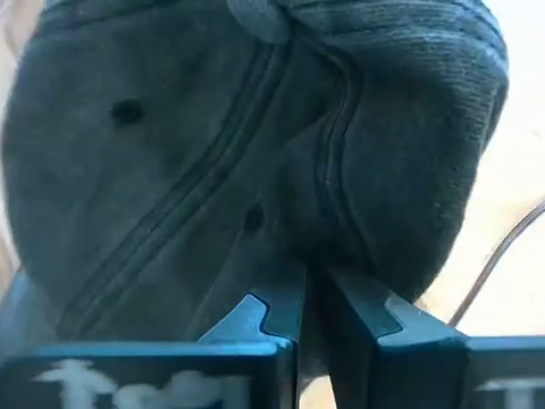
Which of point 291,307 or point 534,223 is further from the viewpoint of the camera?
point 534,223

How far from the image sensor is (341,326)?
8.2cm

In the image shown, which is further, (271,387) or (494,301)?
(494,301)

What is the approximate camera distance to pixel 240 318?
66 millimetres

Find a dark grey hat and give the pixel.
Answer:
(249,148)

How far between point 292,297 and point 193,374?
4.0 centimetres

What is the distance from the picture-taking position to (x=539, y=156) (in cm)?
17.8

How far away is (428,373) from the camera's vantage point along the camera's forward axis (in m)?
0.046

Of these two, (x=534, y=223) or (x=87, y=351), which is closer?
(x=87, y=351)

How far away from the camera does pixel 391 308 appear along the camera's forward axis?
6.9 centimetres

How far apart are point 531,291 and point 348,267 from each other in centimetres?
13.5

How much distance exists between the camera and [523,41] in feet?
0.605

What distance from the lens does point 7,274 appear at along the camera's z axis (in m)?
0.201

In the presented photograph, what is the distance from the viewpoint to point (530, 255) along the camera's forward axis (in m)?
0.175

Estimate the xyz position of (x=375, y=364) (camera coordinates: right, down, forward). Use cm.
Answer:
(1.7, 2.7, 6.2)

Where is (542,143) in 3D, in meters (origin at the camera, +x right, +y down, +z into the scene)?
(0.133, -0.030, 0.179)

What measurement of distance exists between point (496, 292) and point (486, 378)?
0.165 meters
